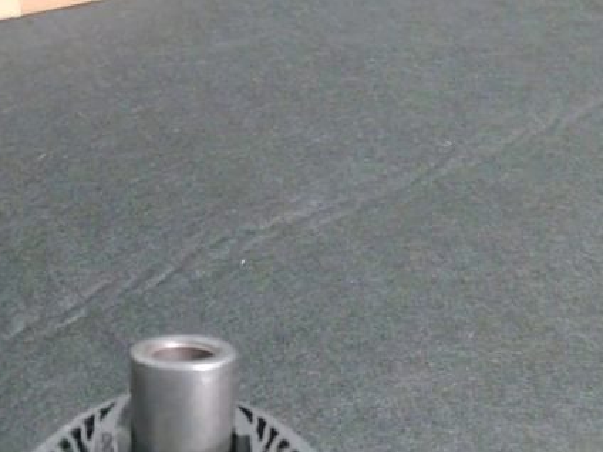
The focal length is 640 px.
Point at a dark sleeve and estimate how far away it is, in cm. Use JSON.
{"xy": [181, 431], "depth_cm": 11.7}
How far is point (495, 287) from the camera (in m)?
0.274
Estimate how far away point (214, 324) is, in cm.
25.1
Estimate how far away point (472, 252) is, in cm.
28.4
